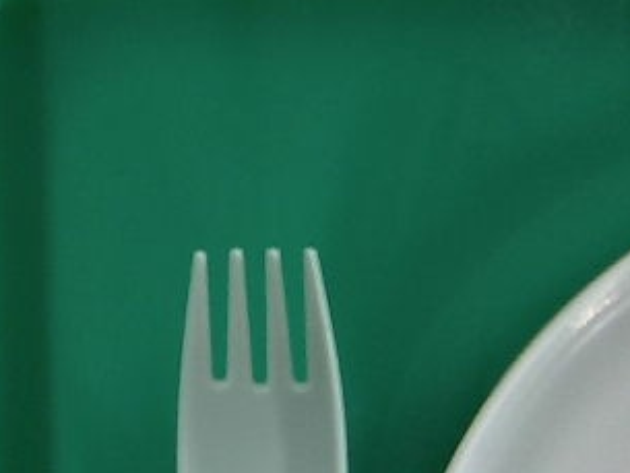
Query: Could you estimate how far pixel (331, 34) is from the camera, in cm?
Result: Along the camera's viewing axis, pixel (331, 34) is 16.9 cm out.
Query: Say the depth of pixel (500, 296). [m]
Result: The distance between the lens and pixel (500, 296) is 0.180 m.
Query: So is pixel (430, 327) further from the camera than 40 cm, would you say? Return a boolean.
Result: false
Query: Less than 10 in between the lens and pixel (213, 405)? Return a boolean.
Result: true
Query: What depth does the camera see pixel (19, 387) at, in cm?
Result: From where the picture was taken, pixel (19, 387) is about 17.6 cm away.
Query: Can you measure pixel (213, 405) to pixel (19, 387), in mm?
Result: A string stretched from pixel (213, 405) to pixel (19, 387) would measure 45 mm.
